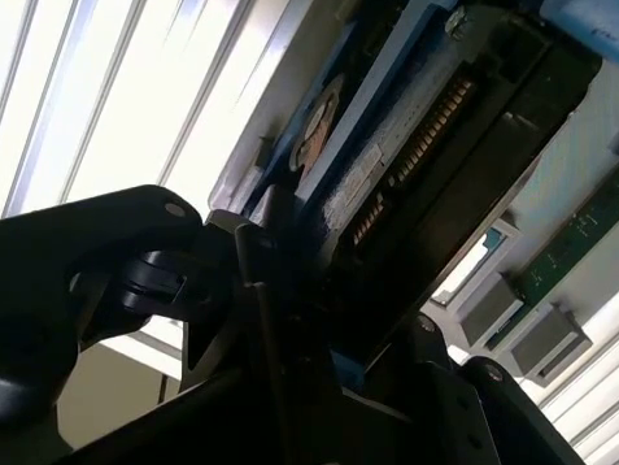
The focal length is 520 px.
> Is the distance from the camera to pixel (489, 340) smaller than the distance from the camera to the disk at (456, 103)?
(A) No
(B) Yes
(A) No
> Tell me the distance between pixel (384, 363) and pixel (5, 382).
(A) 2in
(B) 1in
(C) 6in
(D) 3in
(D) 3in
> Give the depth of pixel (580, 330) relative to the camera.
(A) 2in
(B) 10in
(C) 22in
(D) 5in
(B) 10in
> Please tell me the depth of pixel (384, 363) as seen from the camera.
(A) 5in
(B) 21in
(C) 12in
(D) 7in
(A) 5in
